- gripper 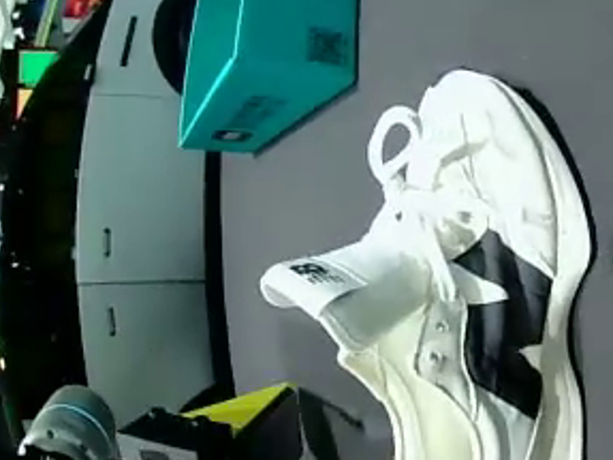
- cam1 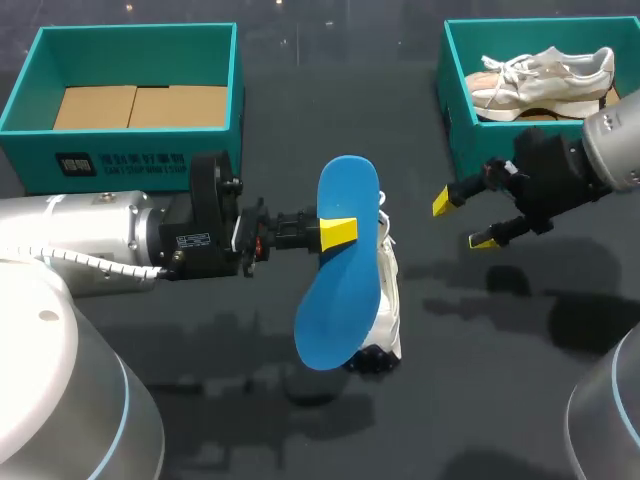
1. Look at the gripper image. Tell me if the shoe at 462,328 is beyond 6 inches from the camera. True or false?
True.
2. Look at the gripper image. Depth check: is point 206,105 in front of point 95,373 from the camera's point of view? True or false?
True.
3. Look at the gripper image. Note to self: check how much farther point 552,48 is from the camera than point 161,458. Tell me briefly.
How much farther point 552,48 is than point 161,458 from the camera: 6.8 inches.
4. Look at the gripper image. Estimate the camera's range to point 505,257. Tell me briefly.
The z-distance from the camera to point 505,257 is 8.7 inches.
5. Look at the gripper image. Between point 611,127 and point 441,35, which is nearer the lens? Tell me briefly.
Of point 441,35 and point 611,127, the lower depth value goes to point 611,127.
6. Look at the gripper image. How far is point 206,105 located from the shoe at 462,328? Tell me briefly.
A string stretched from point 206,105 to the shoe at 462,328 would measure 17.6 inches.
